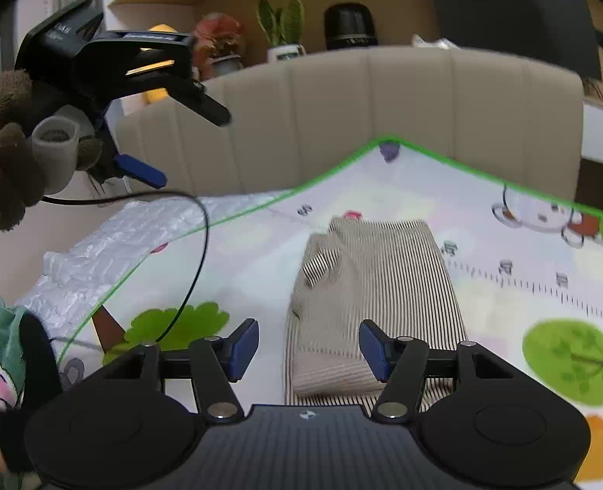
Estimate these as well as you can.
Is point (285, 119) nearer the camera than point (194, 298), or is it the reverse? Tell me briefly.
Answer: Of point (194, 298) and point (285, 119), the one nearer the lens is point (194, 298).
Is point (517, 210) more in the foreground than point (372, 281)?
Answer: No.
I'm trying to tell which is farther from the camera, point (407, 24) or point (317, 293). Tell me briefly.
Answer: Of point (407, 24) and point (317, 293), the more distant from the viewpoint is point (407, 24).
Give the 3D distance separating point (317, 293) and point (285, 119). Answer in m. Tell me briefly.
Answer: The straight-line distance between point (317, 293) and point (285, 119) is 0.401 m.
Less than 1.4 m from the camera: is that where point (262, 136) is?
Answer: Yes.
